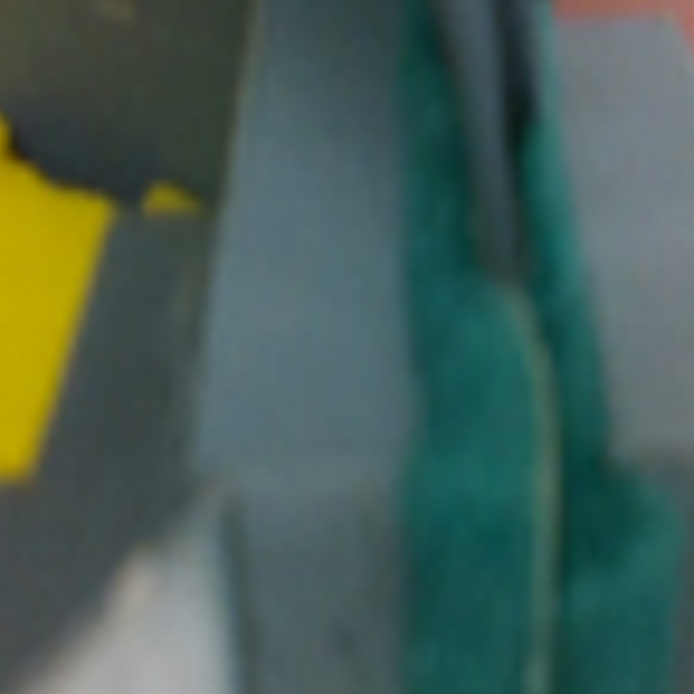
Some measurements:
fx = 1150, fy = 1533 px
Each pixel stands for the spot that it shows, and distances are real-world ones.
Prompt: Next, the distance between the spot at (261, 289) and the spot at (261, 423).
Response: 0.4 in

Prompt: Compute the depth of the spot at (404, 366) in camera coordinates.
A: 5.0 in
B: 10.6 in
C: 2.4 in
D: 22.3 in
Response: C: 2.4 in

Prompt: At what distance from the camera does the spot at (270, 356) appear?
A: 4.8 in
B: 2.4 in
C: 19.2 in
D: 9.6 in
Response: B: 2.4 in

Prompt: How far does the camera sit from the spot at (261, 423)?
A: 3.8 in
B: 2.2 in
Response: B: 2.2 in

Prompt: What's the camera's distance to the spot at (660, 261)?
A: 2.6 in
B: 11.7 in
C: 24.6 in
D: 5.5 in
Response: A: 2.6 in

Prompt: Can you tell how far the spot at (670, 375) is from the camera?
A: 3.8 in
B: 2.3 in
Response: B: 2.3 in

